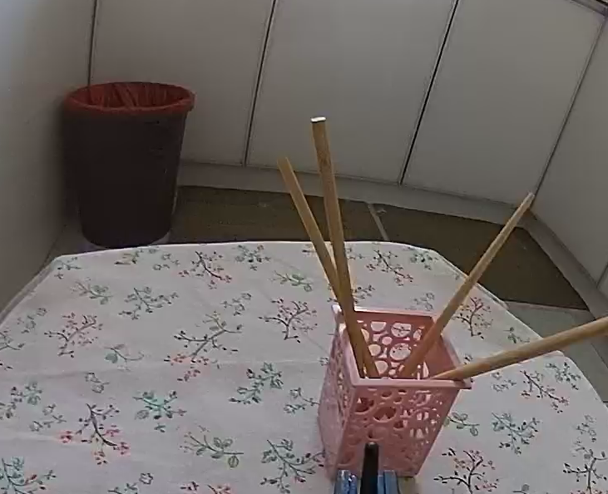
Looking through the camera, pixel x=259, y=86 is about 1156 mm away.
Taking depth into account, pixel x=135, y=163 and pixel x=259, y=86 are 369 mm apart.
By my estimate, pixel x=585, y=98 is 1170 mm from the camera.
